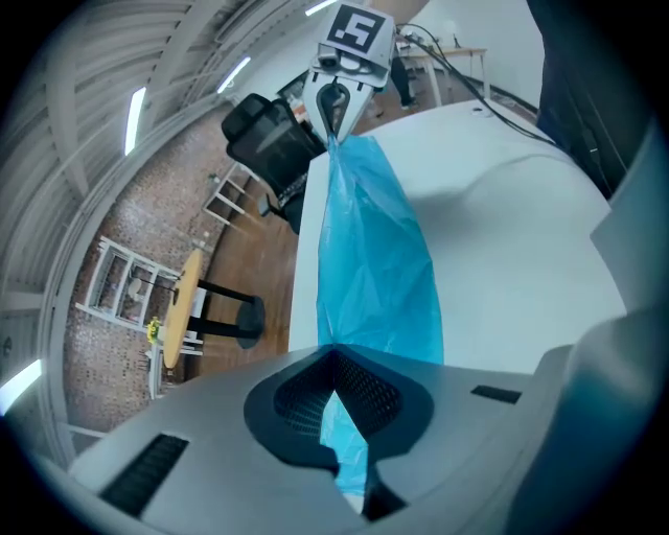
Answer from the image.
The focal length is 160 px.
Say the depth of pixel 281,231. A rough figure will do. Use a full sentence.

Relative to the camera, pixel 281,231 sits at a depth of 186 cm.

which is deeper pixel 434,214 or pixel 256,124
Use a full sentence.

Of pixel 434,214 and pixel 256,124, the one sitting further away is pixel 256,124.

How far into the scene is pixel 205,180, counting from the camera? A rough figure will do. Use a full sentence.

Pixel 205,180 appears at a camera distance of 289 cm.

